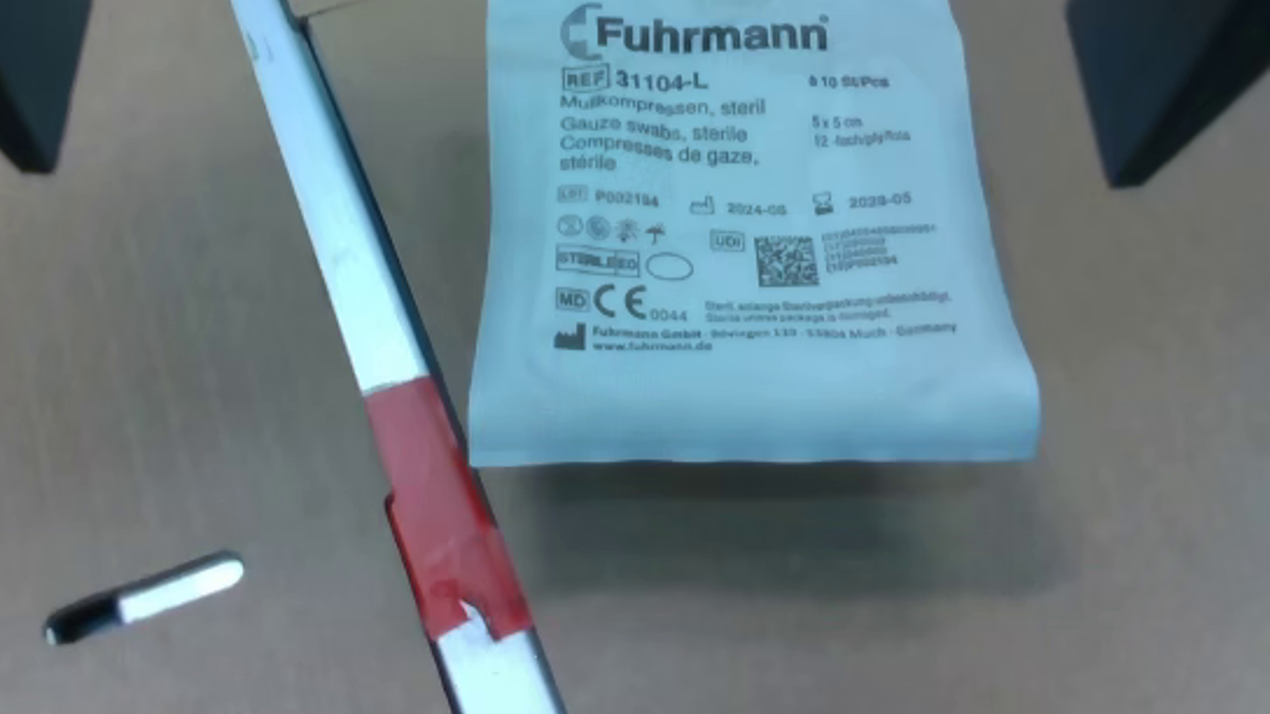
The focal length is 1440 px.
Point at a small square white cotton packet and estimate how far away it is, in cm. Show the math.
Position in the image: (743, 267)
Edges: (493, 200), (981, 195)
Span in the image = sqrt((981 - 493)^2 + (200 - 195)^2) = 488 px
Physical span: about 6.8 cm
Distance from the camera = focal length * physical span / span in the image = 1440 * 6.8 / 488 = 20.1 cm
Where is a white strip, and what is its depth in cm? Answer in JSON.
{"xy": [374, 325], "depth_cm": 23.0}
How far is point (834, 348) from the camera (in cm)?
18.9
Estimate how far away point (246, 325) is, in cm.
23.0
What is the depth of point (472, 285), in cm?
23.3
